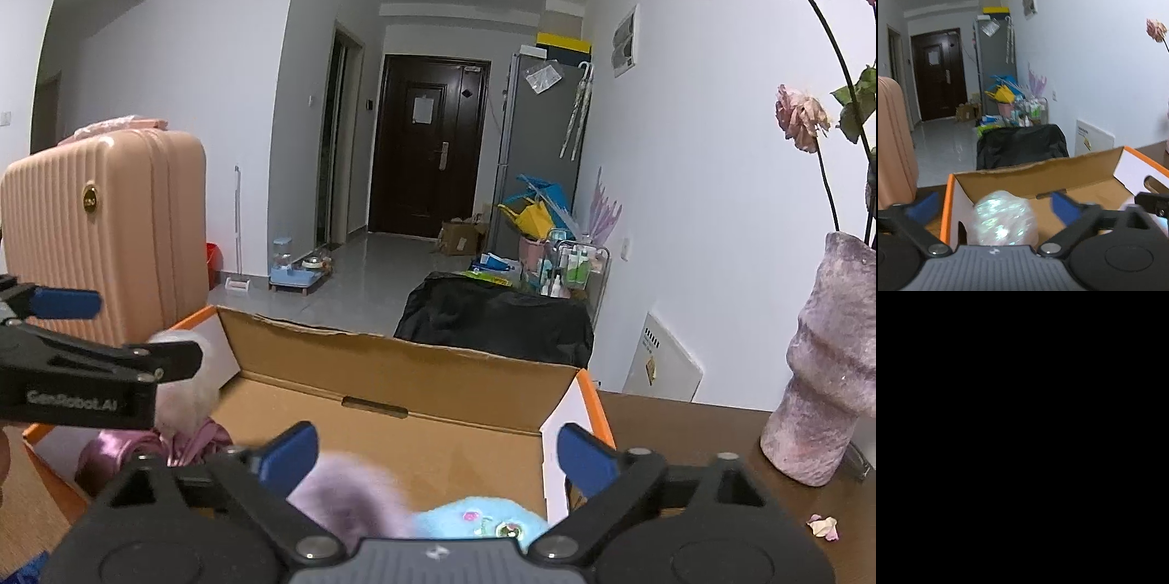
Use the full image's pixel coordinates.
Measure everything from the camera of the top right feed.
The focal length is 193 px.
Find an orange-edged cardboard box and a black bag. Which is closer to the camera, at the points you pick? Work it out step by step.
Orange-edged cardboard box: at (1035, 169), depth: about 30.0 cm
Black bag: at (1022, 146), depth: about 105.8 cm
Comparison: 30.0 < 105.8
Closer to the camera: orange-edged cardboard box
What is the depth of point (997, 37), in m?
2.45
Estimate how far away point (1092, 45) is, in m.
0.96
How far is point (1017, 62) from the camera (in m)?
2.55
